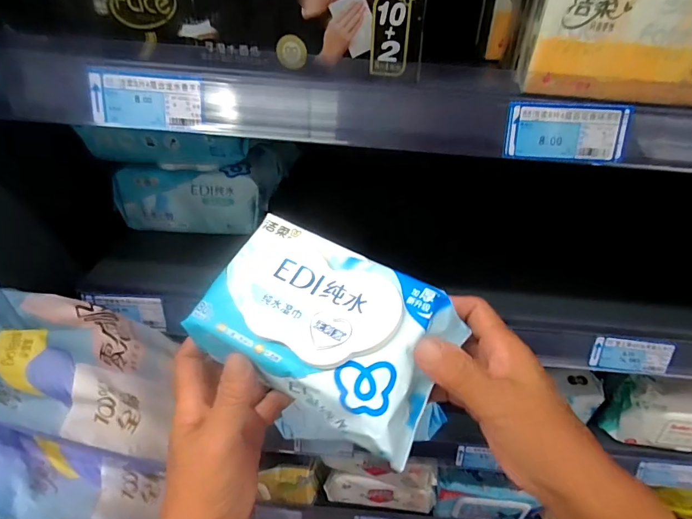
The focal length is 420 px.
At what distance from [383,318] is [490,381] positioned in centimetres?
7.6

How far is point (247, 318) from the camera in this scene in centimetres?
27.9

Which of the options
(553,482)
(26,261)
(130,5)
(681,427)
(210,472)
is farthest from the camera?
(681,427)

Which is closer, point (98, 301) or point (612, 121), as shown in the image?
point (612, 121)

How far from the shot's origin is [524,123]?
0.984ft

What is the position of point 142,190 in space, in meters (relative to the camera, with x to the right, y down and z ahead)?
(-0.243, -0.082, 0.530)

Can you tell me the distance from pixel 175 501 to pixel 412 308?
19.1cm

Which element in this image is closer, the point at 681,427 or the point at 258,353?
the point at 258,353

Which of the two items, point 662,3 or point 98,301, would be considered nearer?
point 662,3

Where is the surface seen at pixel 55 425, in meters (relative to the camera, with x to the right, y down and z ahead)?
(-0.196, 0.113, 0.298)

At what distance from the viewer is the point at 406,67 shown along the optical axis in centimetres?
30.1

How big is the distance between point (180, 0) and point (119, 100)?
0.279 ft

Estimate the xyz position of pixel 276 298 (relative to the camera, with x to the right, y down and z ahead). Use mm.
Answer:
(-45, 26, 282)

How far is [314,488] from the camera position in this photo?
0.726 m

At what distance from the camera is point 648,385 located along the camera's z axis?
52.4 cm

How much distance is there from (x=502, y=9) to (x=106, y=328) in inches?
17.60

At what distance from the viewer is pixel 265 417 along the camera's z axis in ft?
1.137

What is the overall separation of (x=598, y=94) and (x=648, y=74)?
0.102 ft

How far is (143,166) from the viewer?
20.94 inches

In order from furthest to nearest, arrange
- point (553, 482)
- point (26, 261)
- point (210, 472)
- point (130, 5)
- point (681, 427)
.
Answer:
point (681, 427) → point (26, 261) → point (130, 5) → point (210, 472) → point (553, 482)

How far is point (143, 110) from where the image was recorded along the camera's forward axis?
330 mm

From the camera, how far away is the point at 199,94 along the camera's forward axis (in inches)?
12.74

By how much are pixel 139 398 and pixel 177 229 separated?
0.830 feet
